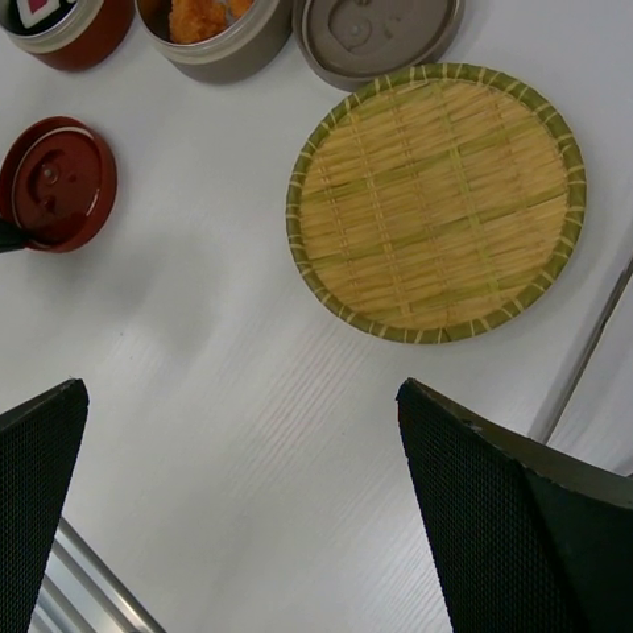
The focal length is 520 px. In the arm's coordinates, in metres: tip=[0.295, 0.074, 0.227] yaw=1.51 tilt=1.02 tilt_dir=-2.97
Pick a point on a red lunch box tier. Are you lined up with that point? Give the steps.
Red lunch box tier: pixel (61, 27)
Going straight down, the gripper lands at: (352, 382)
Offset right in the picture ~ -0.215 m
Offset up in the picture ~ 0.275 m
Picture right, in the arm's axes = (cos(yaw), sin(yaw)) = (cos(1.51), sin(1.51)) = (0.061, 0.998)
Picture up, in the arm's axes = (-sin(yaw), cos(yaw)) = (-0.998, 0.061)
Move = offset right * picture right + offset up * picture up = -0.215 * (0.061, 0.998) + 0.275 * (-0.998, 0.061) = (-0.288, -0.198) m
Goal = tip + move = (0.295, 0.074) + (-0.288, -0.198) = (0.007, -0.124) m
Distance to move = sqrt((-0.288)**2 + (-0.198)**2) = 0.349 m
Lined up (within 0.02 m)? 0.349 >= 0.02, so no
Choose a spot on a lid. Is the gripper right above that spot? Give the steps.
Lid: pixel (57, 182)
Going straight down, the gripper lands at: (352, 382)
Offset right in the picture ~ -0.253 m
Offset up in the picture ~ 0.171 m
Picture right, in the arm's axes = (cos(yaw), sin(yaw)) = (cos(1.51), sin(1.51)) = (0.061, 0.998)
Picture up, in the arm's axes = (-sin(yaw), cos(yaw)) = (-0.998, 0.061)
Move = offset right * picture right + offset up * picture up = -0.253 * (0.061, 0.998) + 0.171 * (-0.998, 0.061) = (-0.186, -0.242) m
Goal = tip + move = (0.295, 0.074) + (-0.186, -0.242) = (0.109, -0.168) m
Distance to move = sqrt((-0.186)**2 + (-0.242)**2) = 0.305 m
Lined up (within 0.02 m)? 0.305 >= 0.02, so no
